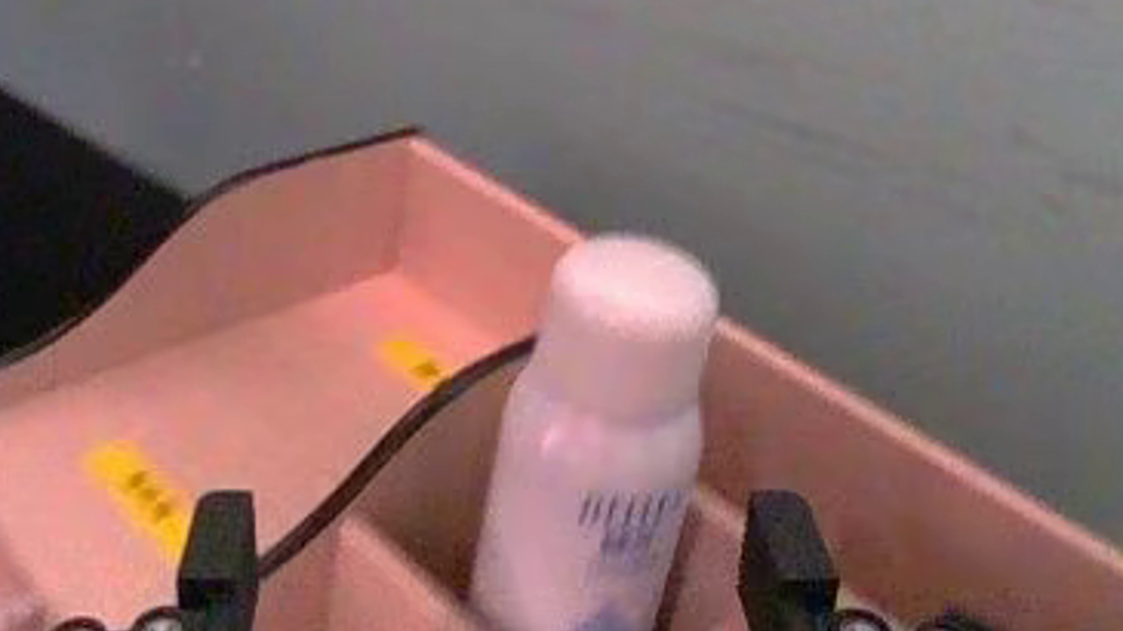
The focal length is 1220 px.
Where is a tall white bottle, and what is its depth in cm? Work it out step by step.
Pixel: (598, 429)
Endpoints: (499, 445), (687, 492)
Size in the image = √((687 − 499)² + (492 − 445)²) = 194 px
Real size ≈ 4.1 cm
Distance from the camera = focal length × real size / size in the image = 1220 × 4.1 / 194 = 25.8 cm
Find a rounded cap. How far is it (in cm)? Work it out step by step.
Pixel: (632, 306)
Endpoints: (605, 410), (650, 240)
Size in the image = √((650 − 605)² + (410 − 240)²) = 176 px
Real size ≈ 3.8 cm
Distance from the camera = focal length × real size / size in the image = 1220 × 3.8 / 176 = 26.3 cm
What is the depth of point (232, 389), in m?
0.373
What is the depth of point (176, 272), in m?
0.376
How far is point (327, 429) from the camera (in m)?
0.362
